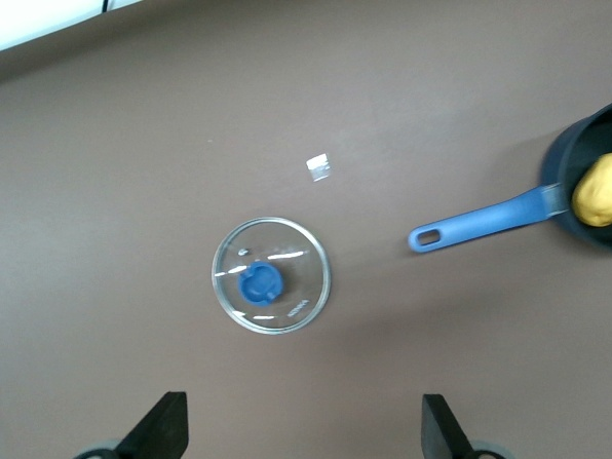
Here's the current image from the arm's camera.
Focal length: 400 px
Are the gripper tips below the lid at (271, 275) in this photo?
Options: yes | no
yes
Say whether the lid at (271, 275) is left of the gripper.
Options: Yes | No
Yes
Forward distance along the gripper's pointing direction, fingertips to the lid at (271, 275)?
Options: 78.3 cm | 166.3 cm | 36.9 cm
36.9 cm
